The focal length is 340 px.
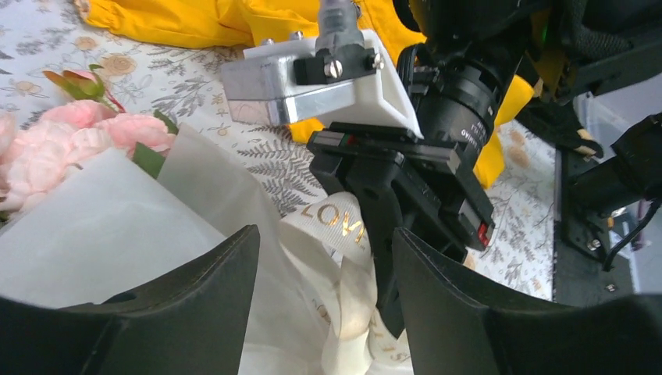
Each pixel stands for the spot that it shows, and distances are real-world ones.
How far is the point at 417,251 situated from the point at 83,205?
0.544 ft

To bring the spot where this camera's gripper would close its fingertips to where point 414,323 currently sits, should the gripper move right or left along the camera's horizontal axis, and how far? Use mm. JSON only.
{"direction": "right", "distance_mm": 30}

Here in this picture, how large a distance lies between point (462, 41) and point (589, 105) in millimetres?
648

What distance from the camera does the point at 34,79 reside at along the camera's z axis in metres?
0.295

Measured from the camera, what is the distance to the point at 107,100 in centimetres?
27.9

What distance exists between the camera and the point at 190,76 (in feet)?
1.163

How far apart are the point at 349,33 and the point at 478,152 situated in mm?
103

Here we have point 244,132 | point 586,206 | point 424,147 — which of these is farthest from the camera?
point 586,206

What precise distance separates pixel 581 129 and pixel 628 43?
0.502 m

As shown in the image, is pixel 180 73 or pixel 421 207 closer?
pixel 421 207

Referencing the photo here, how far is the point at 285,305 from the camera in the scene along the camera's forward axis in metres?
0.212

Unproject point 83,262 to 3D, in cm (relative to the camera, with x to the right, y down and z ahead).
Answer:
(-12.1, 3.5, 16.2)

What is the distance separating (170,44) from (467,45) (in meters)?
0.323

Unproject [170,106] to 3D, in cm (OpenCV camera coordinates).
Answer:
(-15.9, -8.3, 32.8)

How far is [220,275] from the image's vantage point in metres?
0.097

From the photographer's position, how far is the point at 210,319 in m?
0.089

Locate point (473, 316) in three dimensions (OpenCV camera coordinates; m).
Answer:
(0.029, 0.026, 0.068)

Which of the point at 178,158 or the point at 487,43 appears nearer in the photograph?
the point at 487,43

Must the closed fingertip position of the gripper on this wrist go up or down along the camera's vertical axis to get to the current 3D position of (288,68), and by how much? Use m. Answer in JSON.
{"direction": "up", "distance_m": 0.059}

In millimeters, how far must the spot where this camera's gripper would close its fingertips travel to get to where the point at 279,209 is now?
171

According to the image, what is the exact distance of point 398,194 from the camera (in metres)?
0.150

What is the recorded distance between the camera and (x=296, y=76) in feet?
0.366

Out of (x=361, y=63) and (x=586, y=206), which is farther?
(x=586, y=206)

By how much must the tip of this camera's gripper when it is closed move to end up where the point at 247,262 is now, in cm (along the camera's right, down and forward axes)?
(-3.0, 0.8, -2.3)

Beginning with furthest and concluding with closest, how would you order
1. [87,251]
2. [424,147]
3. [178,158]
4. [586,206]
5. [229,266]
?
[586,206] → [178,158] → [87,251] → [424,147] → [229,266]

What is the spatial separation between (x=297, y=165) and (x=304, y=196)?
0.119ft

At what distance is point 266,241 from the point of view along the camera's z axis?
228 mm
